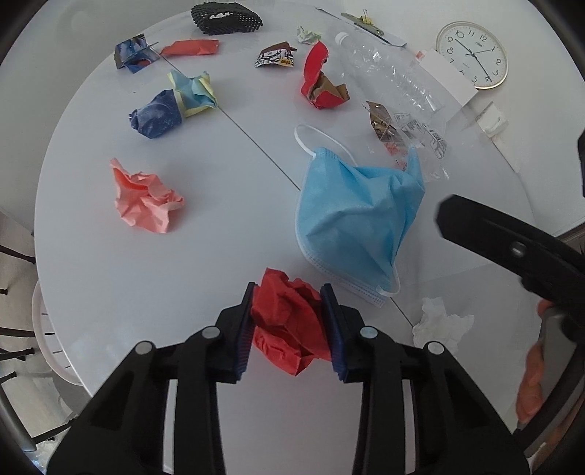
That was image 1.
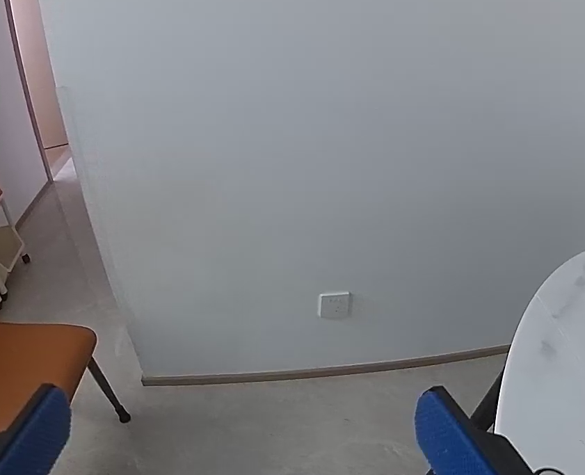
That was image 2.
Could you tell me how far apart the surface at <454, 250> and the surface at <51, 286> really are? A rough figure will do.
Somewhere around 1.74 m.
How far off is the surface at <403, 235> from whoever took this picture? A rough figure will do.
Close to 1.13 m.
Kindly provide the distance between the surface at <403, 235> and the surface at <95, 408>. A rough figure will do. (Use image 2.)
Around 1.14 m.
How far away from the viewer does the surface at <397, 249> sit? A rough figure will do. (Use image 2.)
1.15 m from the camera.
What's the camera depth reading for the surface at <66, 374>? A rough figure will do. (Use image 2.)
It's 0.86 m away.
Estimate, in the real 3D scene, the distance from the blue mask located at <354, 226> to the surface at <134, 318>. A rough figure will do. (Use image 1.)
Best guess: 0.16 m.
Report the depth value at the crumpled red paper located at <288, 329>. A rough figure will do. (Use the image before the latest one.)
Its depth is about 0.09 m.
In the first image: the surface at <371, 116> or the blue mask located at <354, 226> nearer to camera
That would be the blue mask located at <354, 226>.
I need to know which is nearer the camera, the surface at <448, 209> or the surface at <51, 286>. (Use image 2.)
The surface at <448, 209> is in front.
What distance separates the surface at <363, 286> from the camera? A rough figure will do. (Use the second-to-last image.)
The depth is 0.16 m.
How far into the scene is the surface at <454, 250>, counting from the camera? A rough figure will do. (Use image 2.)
Approximately 1.18 m.
